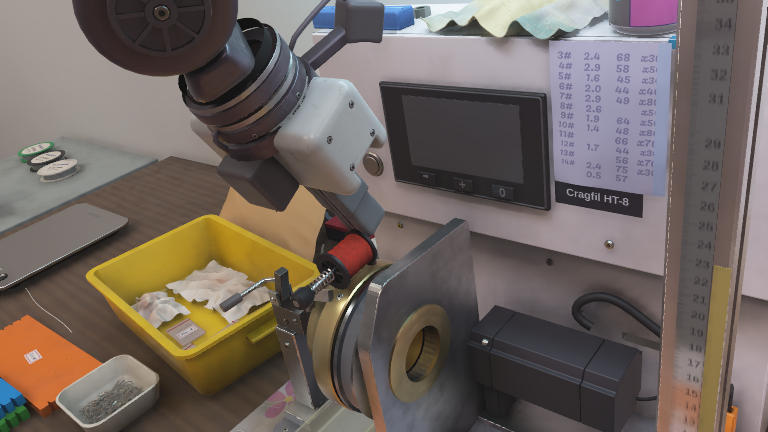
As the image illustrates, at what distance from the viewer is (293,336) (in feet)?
1.781

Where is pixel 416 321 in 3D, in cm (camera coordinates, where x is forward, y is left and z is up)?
(44.4, -2.2, -7.3)

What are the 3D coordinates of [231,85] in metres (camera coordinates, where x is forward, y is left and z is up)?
(0.316, 0.075, 0.064)

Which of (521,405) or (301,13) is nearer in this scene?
(521,405)

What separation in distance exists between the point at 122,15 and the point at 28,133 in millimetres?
1744

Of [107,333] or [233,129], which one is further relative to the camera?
[107,333]

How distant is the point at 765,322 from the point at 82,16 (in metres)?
0.438

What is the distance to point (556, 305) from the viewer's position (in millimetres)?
533

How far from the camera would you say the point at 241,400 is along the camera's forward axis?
63.5 centimetres

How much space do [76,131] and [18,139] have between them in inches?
16.16

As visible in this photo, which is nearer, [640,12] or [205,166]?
[640,12]

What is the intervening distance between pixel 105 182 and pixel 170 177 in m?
0.160

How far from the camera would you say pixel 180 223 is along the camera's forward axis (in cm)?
102.0

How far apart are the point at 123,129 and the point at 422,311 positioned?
1157mm

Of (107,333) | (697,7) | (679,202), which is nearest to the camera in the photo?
(697,7)

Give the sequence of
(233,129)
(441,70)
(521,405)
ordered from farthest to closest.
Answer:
(521,405) → (441,70) → (233,129)

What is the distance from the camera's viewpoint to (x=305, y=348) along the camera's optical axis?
55.7 centimetres

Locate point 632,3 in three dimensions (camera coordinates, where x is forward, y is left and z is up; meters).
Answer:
(0.368, -0.142, 0.122)

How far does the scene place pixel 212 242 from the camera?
2.846 ft

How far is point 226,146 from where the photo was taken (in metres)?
0.352

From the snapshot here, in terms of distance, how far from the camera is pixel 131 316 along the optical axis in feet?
2.203

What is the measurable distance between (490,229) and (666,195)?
0.470ft

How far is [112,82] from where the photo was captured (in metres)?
1.340
